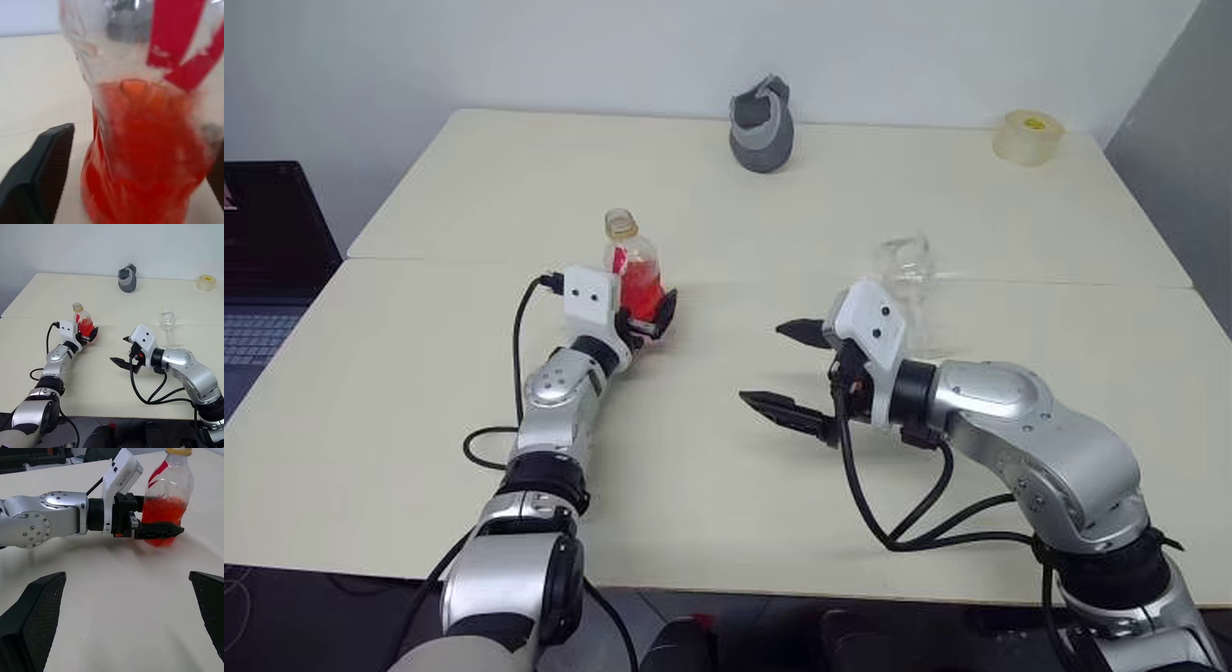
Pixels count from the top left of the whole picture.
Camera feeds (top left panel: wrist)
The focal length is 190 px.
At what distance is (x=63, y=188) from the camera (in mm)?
83

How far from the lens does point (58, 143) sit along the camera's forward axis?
76mm

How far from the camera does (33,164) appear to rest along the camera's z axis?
2.44 inches

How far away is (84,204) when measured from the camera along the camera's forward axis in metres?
0.10

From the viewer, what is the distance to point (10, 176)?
6.0cm

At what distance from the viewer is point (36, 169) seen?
0.06 meters

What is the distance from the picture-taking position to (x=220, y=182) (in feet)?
0.25

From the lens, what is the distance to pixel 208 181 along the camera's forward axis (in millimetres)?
83
